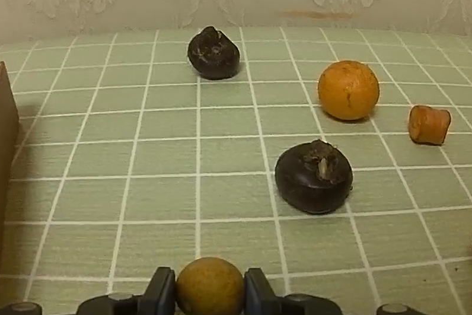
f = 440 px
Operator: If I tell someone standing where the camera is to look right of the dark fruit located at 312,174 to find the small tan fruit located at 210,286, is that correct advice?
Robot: no
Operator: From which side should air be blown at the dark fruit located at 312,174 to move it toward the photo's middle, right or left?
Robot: right
